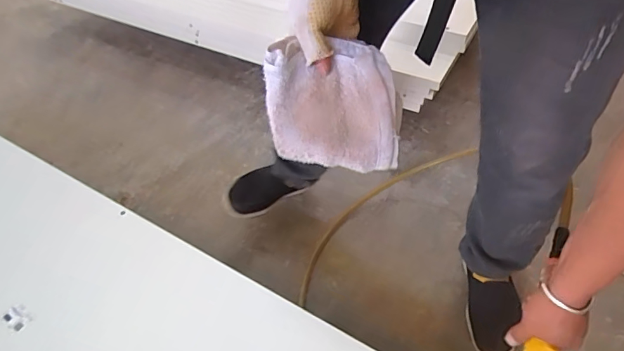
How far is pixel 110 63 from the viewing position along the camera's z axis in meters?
1.52

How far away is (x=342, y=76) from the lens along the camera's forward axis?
50.8 centimetres

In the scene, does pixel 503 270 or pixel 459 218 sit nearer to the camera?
pixel 503 270

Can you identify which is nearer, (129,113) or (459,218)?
(459,218)

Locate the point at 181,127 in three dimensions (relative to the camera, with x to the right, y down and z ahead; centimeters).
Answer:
(-38.4, -14.1, 126.5)

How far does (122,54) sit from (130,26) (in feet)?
0.48

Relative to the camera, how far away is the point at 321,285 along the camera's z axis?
92.2 centimetres

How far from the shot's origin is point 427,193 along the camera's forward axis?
1.06 metres

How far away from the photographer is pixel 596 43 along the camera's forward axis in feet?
1.56

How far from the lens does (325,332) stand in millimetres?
1238

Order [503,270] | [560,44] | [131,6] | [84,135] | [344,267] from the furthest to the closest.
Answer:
[131,6], [84,135], [344,267], [503,270], [560,44]

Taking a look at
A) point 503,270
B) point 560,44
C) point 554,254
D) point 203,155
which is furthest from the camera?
point 203,155

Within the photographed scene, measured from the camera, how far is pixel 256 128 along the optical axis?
48.48 inches

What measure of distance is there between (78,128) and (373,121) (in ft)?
3.69

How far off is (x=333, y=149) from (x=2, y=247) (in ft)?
3.42

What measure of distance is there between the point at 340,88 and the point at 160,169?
0.78 meters

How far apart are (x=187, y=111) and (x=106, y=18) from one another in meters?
0.66

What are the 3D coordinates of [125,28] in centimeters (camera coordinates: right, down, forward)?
(-70.5, -55.7, 162.0)

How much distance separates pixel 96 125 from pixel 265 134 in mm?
541

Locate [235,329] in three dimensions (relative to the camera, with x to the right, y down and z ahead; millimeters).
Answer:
(-233, 471, 1308)

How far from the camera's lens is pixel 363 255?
97.5cm

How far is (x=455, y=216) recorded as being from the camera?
1009 millimetres

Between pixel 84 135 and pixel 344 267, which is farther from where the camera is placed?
pixel 84 135
